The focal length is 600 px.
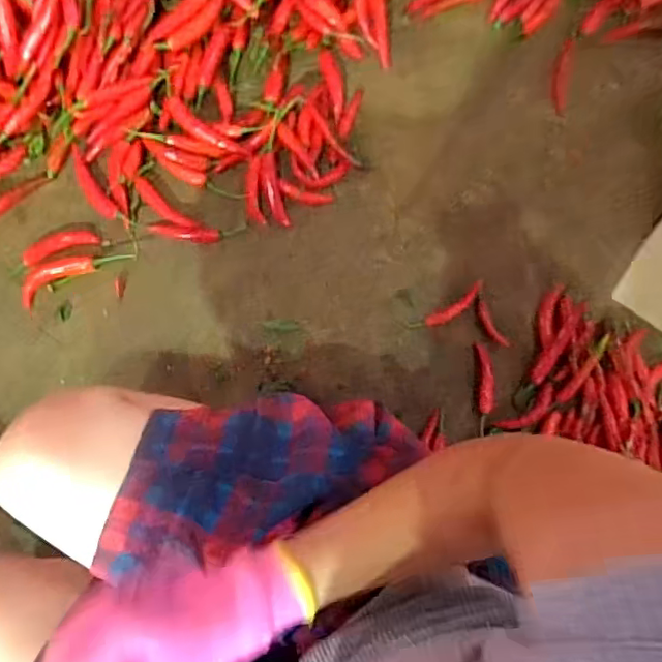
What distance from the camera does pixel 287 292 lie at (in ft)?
2.71

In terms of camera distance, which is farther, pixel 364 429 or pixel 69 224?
pixel 69 224

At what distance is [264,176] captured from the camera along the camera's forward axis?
83.4 centimetres

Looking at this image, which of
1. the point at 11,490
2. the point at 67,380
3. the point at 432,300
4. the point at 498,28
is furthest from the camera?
the point at 498,28

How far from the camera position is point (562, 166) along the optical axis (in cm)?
92.9

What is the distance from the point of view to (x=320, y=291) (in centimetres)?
82.7

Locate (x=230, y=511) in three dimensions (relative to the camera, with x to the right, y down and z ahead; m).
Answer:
(-0.081, 0.142, 0.450)

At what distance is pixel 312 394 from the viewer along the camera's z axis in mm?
811

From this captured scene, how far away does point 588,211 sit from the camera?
0.93 meters

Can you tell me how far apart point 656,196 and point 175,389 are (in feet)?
2.36

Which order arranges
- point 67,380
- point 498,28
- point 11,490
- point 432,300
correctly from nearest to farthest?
point 11,490 → point 67,380 → point 432,300 → point 498,28

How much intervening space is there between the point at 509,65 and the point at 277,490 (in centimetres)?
79.1

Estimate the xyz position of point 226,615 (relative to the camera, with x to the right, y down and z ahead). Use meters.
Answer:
(-0.065, 0.174, 0.344)

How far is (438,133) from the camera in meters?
0.91

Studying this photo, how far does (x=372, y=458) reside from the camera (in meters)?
0.52

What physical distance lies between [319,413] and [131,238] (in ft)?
1.43

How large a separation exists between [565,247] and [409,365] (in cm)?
30.3

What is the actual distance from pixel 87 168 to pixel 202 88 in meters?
0.19

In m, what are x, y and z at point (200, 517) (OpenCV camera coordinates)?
(-0.103, 0.145, 0.441)

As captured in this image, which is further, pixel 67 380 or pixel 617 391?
pixel 617 391

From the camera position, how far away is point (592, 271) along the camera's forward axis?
3.035ft

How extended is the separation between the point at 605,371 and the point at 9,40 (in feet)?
2.95

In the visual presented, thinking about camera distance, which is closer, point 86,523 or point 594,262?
point 86,523
